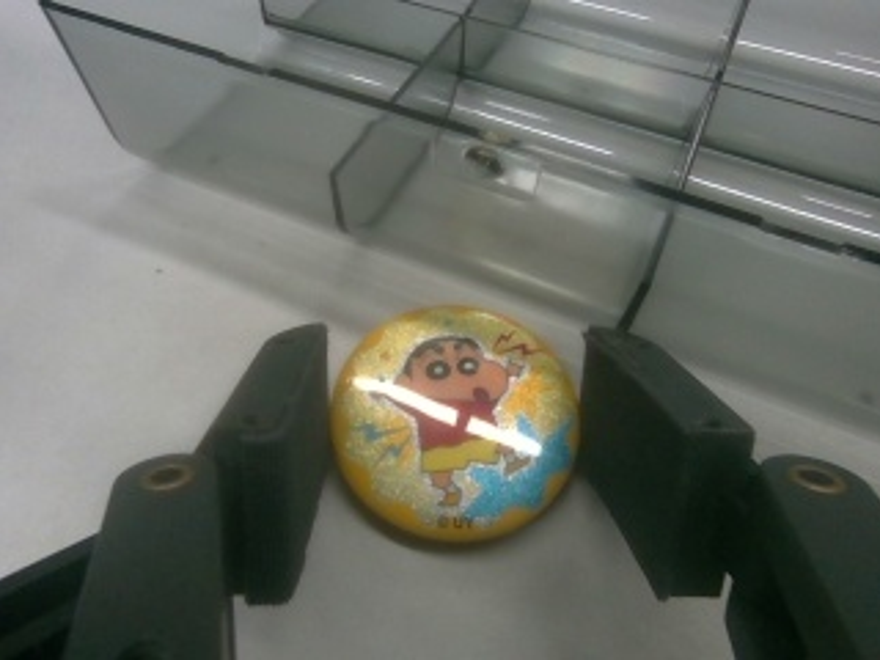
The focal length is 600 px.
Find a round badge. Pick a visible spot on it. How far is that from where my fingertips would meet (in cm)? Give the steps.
Where the fingertips would meet: at (450, 365), depth ~ 11.2 cm
Round badge: at (455, 405), depth ~ 8.8 cm
Forward = object depth - fingertip depth = 8.8 - 11.2 = -2.4 cm
Right of the fingertips ~ -0.1 cm
Down from the fingertips ~ 0.5 cm
Straight-line distance = sqrt(forward**2 + right**2 + down**2) = sqrt((-2.4)**2 + (-0.1)**2 + 0.5**2) = 2.5 cm
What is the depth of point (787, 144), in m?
0.15
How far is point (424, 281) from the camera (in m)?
0.13
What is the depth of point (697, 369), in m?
0.11
